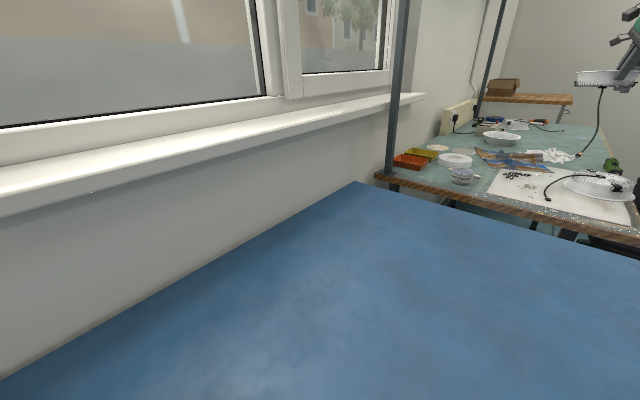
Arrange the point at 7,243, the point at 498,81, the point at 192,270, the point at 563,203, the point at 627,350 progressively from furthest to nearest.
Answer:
the point at 498,81
the point at 563,203
the point at 192,270
the point at 627,350
the point at 7,243

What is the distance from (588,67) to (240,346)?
3410 mm

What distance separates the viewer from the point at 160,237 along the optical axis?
1.655 feet

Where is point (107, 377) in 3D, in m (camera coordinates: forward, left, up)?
(0.368, 0.308, -0.257)

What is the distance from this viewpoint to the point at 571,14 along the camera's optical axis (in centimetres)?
219.8

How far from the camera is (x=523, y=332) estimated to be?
408 millimetres

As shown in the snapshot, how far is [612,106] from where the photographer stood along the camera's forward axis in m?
2.24

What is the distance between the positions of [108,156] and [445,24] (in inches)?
59.54

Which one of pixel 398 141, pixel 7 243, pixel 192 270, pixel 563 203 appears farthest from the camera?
pixel 398 141

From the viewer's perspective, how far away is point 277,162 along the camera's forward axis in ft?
2.23

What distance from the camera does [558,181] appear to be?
0.89 meters

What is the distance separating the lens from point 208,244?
0.59m

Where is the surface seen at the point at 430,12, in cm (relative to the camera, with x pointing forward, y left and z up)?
(110.3, -48.0, 81.5)

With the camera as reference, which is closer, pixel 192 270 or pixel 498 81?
pixel 192 270

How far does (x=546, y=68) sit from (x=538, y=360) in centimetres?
312.8

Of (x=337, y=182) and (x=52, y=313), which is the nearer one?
(x=52, y=313)

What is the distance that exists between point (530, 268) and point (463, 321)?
0.23m

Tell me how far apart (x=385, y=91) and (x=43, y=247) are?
1207 millimetres

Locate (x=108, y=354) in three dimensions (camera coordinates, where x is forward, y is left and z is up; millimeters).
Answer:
(398, 332, -242)

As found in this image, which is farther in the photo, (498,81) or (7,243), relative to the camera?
(498,81)

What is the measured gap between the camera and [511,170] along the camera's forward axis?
99.7 centimetres

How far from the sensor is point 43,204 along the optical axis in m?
0.32

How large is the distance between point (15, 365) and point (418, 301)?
26.02 inches
